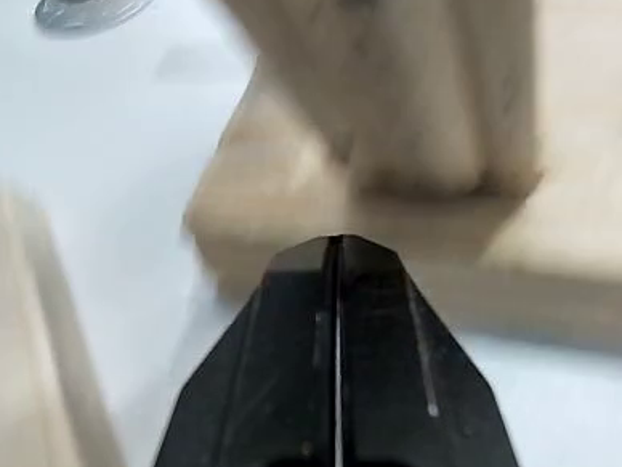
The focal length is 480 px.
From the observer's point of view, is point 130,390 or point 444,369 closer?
point 444,369

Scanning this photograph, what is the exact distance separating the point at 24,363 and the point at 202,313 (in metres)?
0.04

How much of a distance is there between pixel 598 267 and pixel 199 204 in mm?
95

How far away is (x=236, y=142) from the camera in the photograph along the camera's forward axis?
13.9 centimetres

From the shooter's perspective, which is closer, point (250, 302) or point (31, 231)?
point (250, 302)

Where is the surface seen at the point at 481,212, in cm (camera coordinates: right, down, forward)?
(3.8, -0.5, 10.6)

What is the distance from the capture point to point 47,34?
0.819 ft

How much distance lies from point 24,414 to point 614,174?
143mm

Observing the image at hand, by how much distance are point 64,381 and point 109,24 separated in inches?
7.37

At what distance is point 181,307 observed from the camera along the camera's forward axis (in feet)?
0.47

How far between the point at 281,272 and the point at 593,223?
68 millimetres

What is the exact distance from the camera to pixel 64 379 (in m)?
0.12

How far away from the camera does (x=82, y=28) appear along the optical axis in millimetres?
245

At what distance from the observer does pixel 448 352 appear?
0.06m

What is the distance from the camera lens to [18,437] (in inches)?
4.42

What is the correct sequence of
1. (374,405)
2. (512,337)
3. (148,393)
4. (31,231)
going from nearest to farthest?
(374,405)
(512,337)
(148,393)
(31,231)

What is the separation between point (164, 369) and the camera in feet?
0.44

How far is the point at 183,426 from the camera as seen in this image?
0.06 metres

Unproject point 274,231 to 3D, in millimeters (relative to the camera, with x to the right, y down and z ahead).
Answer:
(-9, 0, 119)

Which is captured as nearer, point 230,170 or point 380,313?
point 380,313

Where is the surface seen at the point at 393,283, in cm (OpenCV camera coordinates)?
(1.3, 0.8, 7.4)

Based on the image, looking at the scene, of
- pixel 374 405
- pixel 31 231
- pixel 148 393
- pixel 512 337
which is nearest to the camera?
pixel 374 405
